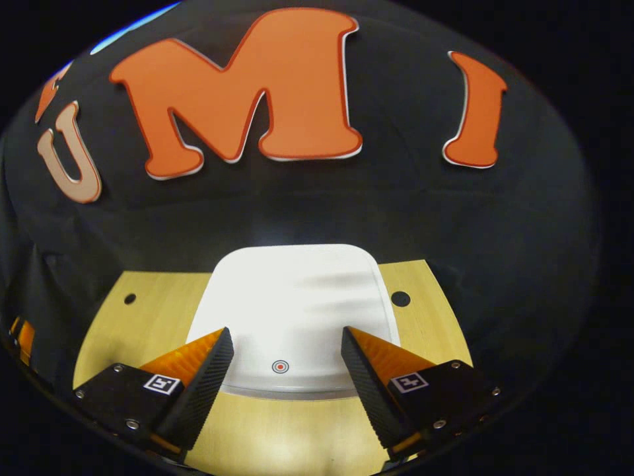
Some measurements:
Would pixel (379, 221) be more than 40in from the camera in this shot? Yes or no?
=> No
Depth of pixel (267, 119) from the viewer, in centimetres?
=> 23.1cm
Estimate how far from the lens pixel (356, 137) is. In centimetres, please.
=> 26.7cm
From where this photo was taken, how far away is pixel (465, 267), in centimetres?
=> 54.9cm
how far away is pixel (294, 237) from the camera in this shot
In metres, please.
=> 0.437m
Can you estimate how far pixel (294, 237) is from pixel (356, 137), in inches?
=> 10.1in
